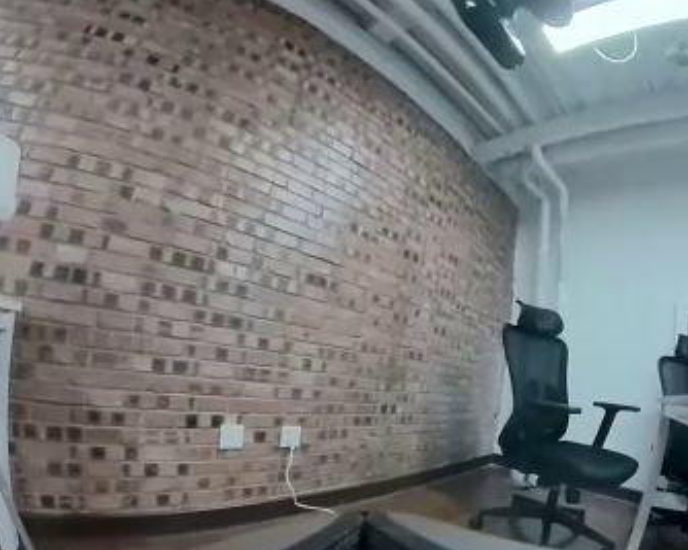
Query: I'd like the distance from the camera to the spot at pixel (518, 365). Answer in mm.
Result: Roughly 1334 mm from the viewpoint.
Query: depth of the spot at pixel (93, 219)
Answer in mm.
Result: The camera is 889 mm from the spot at pixel (93, 219).
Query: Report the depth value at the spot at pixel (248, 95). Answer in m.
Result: I'd say 1.282 m.
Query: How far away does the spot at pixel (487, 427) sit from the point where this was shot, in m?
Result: 2.173 m.
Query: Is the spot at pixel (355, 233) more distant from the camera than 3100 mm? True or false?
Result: False
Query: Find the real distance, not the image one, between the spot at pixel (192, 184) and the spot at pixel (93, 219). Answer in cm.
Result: They're about 35.7 cm apart.
